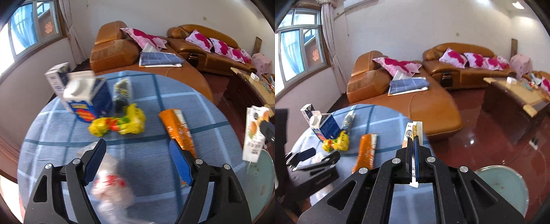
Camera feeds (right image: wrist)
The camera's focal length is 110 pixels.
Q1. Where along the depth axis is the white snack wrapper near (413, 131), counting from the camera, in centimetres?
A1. The camera is 12.7 cm from the white snack wrapper near (413, 131).

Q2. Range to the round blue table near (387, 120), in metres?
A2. Close to 0.309 m.

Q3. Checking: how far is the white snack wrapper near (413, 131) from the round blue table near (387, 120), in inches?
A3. About 7.7 in, straight-line.

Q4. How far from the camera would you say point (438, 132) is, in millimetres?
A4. Looks like 669 mm.

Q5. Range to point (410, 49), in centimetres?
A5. 206.1 cm.

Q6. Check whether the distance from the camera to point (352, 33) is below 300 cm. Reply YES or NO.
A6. YES.

